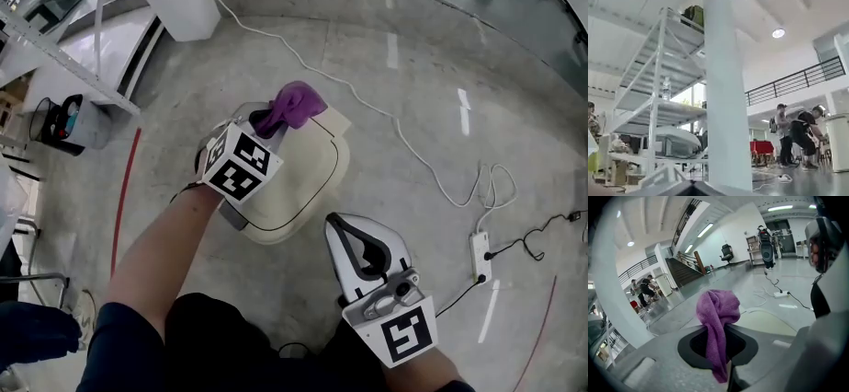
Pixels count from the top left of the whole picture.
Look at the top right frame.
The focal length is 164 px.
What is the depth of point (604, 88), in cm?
550.7
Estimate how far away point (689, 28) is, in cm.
163.4
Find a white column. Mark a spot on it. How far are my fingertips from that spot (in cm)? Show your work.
Where the fingertips would meet: at (687, 180), depth: about 10.7 cm
White column: at (726, 100), depth: about 122.1 cm
Ahead = object depth - fingertip depth = 122.1 - 10.7 = 111.4 cm
Right of the fingertips: about 22.6 cm
Down from the fingertips: about -6.9 cm
Total distance = sqrt(ahead^2 + right^2 + down^2) = sqrt(111.4^2 + 22.6^2 + (-6.9)^2) = 113.9 cm
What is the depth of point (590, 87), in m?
5.355
